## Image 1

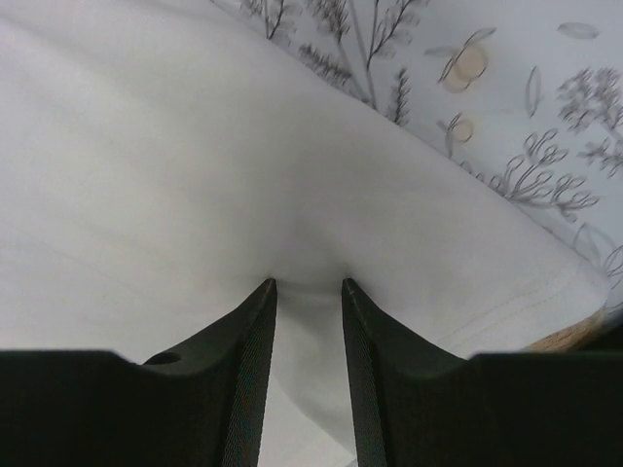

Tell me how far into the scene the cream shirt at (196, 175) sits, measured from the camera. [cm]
13.4
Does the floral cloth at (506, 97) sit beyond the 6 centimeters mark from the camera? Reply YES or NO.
YES
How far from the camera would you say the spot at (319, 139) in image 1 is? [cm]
12.5
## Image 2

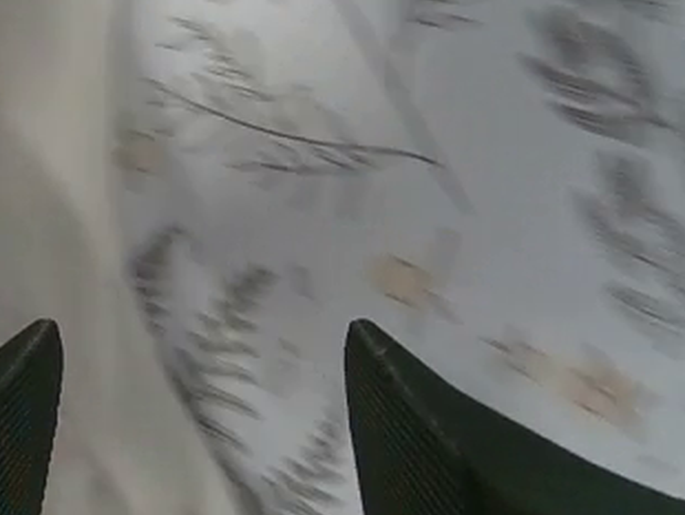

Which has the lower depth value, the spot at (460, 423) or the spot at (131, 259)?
spot at (460, 423)
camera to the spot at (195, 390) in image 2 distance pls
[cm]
18.7
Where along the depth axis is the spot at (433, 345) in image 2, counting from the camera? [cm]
17.4
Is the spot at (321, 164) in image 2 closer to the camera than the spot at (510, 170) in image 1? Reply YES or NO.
NO
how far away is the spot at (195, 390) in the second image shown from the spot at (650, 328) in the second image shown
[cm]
9.1
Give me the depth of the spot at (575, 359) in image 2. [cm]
17.0
